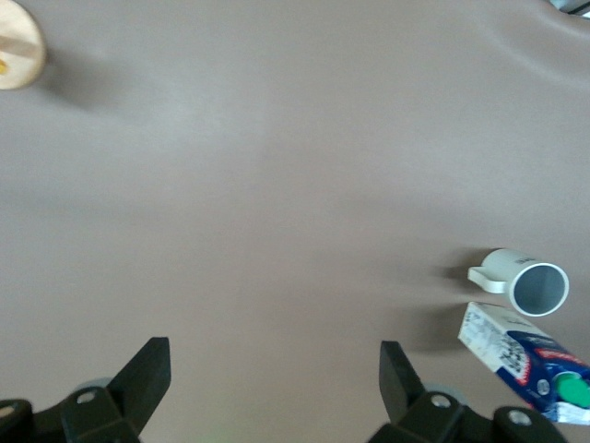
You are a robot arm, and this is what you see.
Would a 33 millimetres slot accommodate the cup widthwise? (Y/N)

N.

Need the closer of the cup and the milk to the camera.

milk

